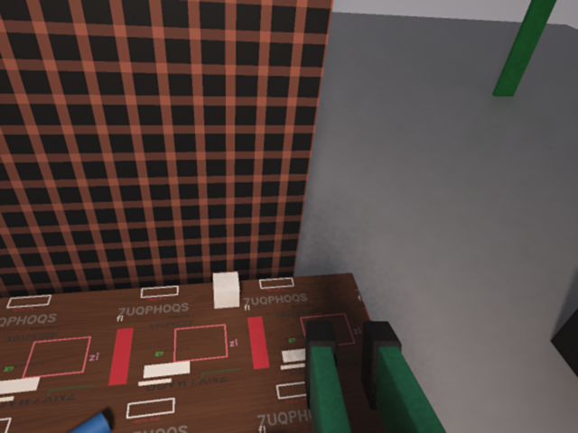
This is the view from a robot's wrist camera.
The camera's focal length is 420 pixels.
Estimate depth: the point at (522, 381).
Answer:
approx. 122.9cm
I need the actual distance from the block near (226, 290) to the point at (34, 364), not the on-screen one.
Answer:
approx. 21.6cm
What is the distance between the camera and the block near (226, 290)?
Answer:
approx. 50.7cm
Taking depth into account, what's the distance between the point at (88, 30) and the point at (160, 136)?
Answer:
approx. 19.8cm
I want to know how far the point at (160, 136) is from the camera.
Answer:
approx. 75.0cm
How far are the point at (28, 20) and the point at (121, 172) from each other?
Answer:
approx. 27.8cm
